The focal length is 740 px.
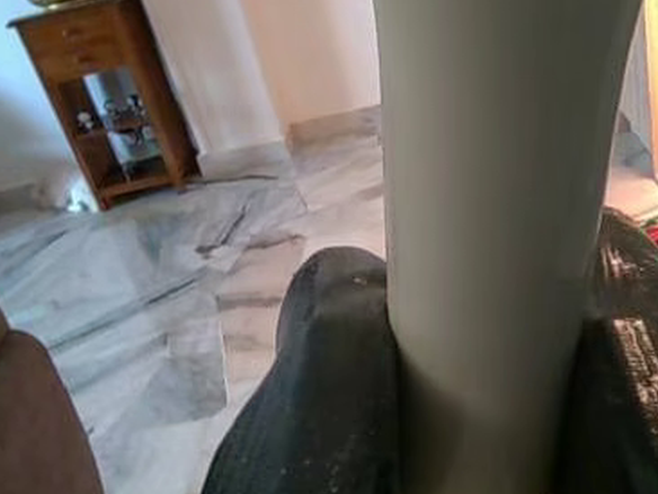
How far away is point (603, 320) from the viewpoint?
7.3 cm

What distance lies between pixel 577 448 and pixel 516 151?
0.106 feet

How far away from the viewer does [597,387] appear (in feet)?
0.230

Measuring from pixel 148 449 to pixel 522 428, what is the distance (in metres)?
1.390

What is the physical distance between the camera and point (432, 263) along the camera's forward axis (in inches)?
2.74

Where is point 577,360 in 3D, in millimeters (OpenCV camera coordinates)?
(26, 12, 74)

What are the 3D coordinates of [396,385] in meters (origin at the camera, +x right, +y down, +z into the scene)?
(0.007, 0.014, 0.072)

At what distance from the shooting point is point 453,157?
0.062 meters

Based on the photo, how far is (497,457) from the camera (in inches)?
3.03

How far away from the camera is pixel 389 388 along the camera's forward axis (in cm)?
7.0

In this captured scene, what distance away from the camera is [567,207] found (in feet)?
0.213

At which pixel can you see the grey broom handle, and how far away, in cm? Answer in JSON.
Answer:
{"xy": [482, 176], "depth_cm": 6.3}

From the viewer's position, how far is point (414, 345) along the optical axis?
0.074 meters
